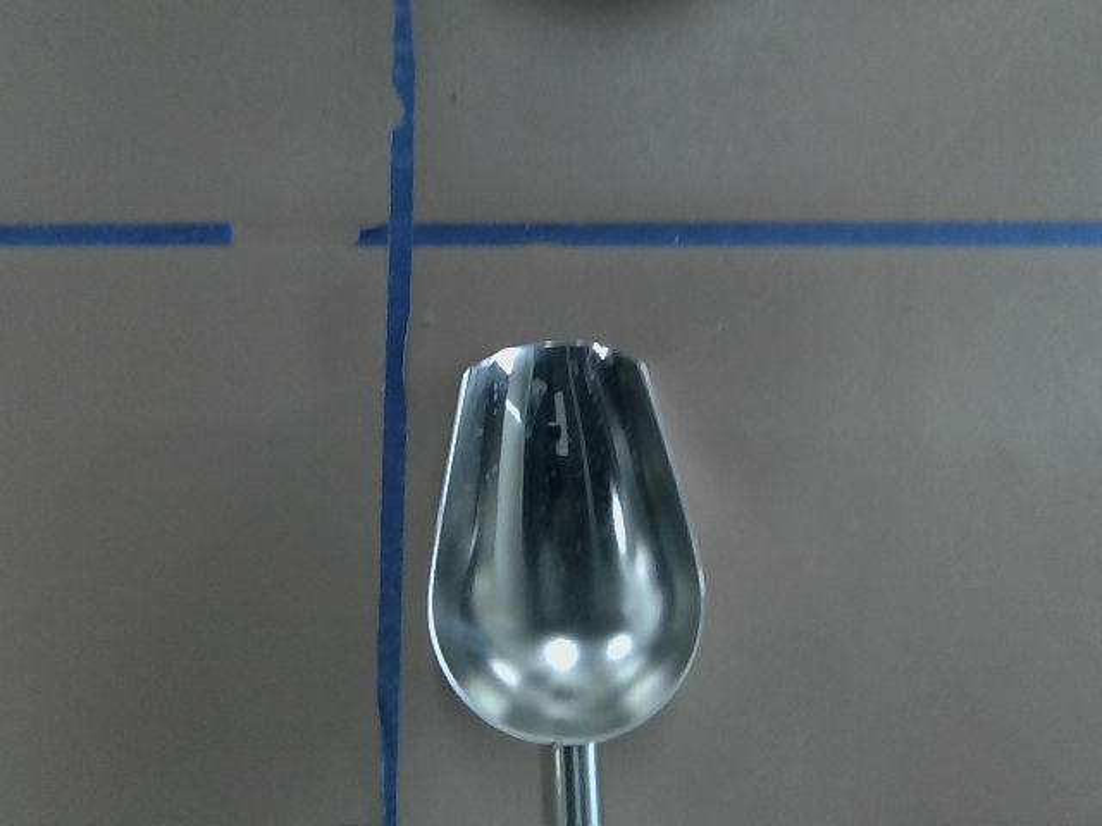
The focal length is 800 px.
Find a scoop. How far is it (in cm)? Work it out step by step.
Location: (569, 580)
Endpoints: (429, 584), (701, 584)
Apparent size = 701 - 429 = 272 px
Real size ≈ 10.7 cm
Depth = focal length * real size / apparent size = 800 * 10.7 / 272 = 31.5 cm
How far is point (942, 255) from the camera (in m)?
0.316
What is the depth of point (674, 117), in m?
0.323
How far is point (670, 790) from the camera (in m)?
0.320
